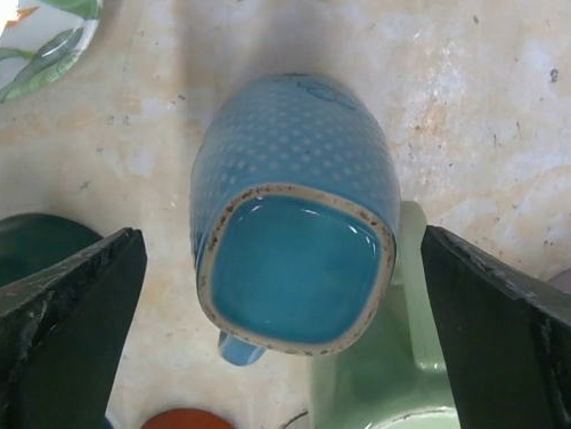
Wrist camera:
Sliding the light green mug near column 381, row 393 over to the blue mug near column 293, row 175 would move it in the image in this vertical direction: up.
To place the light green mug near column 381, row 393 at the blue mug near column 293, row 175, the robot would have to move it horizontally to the left in the image.
